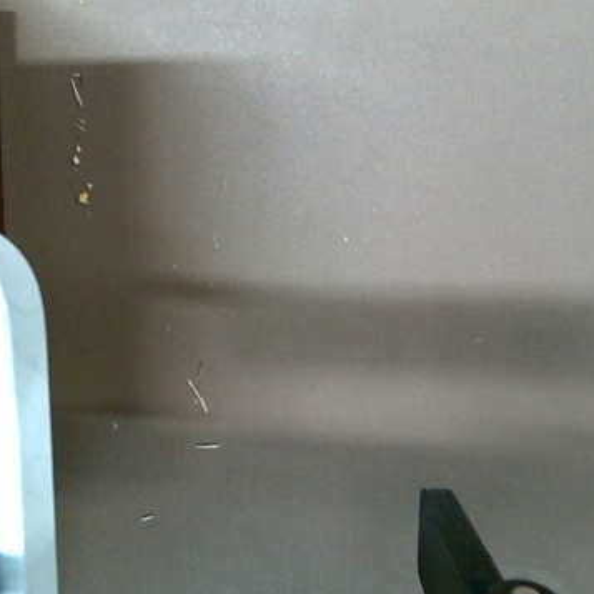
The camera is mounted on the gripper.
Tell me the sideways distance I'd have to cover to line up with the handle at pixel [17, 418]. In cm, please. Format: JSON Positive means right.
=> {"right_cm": -3.7}
